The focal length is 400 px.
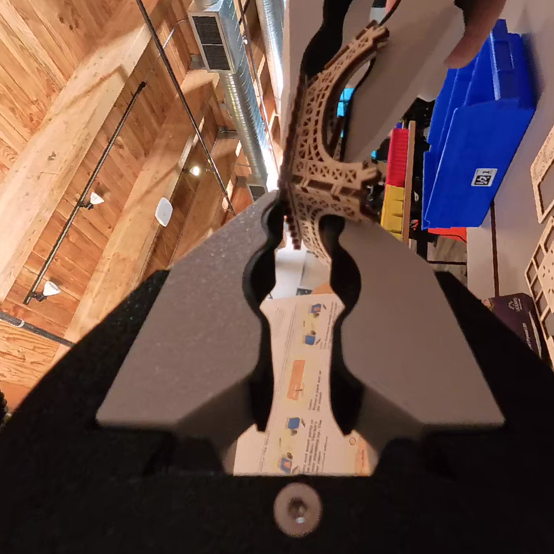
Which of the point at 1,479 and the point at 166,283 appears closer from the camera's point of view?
the point at 1,479

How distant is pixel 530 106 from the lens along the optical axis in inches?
18.81

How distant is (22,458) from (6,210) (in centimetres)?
317.4

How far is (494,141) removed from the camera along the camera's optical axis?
528 mm

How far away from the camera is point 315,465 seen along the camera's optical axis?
0.548m

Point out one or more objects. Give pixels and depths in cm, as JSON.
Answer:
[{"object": "blue bin", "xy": [479, 132], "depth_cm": 51.8}]

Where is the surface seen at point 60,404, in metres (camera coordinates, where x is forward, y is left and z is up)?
(0.071, 0.036, -0.021)

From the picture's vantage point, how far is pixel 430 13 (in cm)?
12.0

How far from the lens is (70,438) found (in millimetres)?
66

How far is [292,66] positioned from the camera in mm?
145

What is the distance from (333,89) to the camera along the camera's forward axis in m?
0.126

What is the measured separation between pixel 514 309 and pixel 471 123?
0.253m

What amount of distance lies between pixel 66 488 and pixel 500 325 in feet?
0.263

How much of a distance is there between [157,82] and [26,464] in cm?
496.3

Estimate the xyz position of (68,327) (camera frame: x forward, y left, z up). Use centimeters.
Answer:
(367.5, 181.0, -40.7)

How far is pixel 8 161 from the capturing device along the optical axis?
9.248 feet
